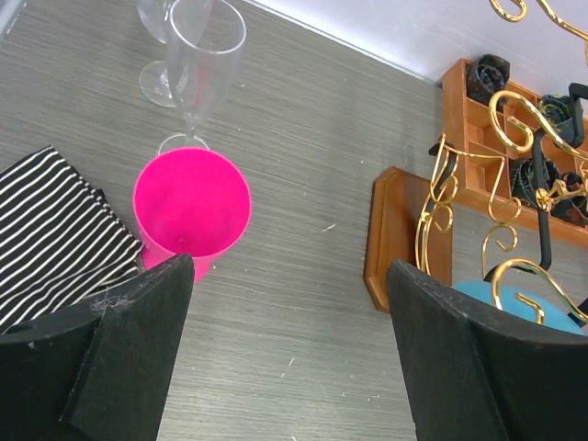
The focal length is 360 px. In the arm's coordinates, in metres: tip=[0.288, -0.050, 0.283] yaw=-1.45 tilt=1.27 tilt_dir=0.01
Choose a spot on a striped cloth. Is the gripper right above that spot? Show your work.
Striped cloth: at (66, 248)
Spot straight below the gripper: (203, 323)
Offset right in the picture ~ -0.141 m
Offset up in the picture ~ 0.061 m
Picture right, in the arm's axes = (cos(yaw), sin(yaw)) = (cos(-1.45), sin(-1.45)) = (0.121, -0.993)
Picture up, in the arm's axes = (-sin(yaw), cos(yaw)) = (0.993, 0.121)
Move = offset right * picture right + offset up * picture up = -0.141 * (0.121, -0.993) + 0.061 * (0.993, 0.121) = (0.044, 0.147) m
Goal = tip + move = (0.288, -0.050) + (0.044, 0.147) = (0.332, 0.097) m
Distance to move = sqrt(0.044**2 + 0.147**2) = 0.153 m
Lined up (within 0.02 m)? 0.153 >= 0.02, so no
